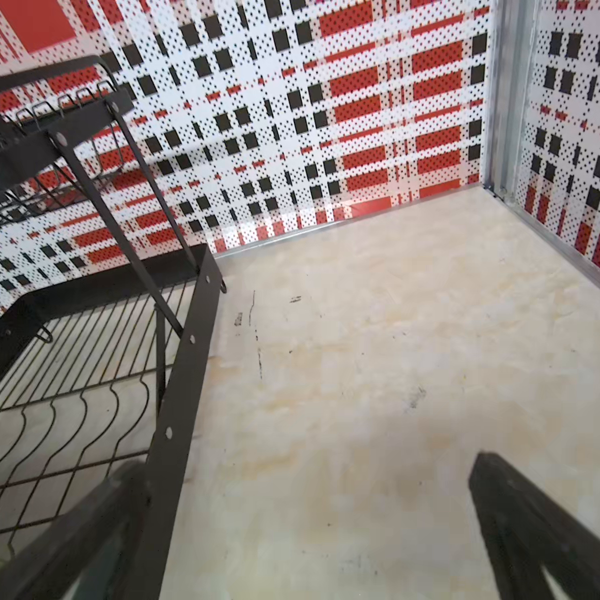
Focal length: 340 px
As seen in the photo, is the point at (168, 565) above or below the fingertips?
below
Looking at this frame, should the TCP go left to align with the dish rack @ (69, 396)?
yep
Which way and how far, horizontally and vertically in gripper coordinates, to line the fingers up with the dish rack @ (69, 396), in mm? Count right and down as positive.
(-263, 174)
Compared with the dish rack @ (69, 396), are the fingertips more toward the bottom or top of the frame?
bottom
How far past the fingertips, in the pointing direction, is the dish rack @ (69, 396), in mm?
223
